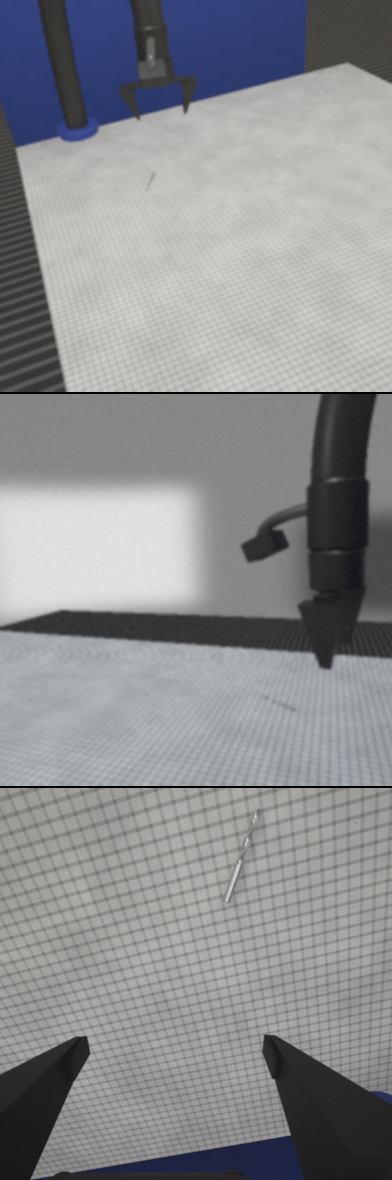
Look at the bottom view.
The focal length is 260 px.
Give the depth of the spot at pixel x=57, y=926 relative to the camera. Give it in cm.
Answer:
19.3
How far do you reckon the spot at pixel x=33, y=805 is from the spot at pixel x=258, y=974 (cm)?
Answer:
19.1
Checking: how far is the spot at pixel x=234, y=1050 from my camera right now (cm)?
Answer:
24.1
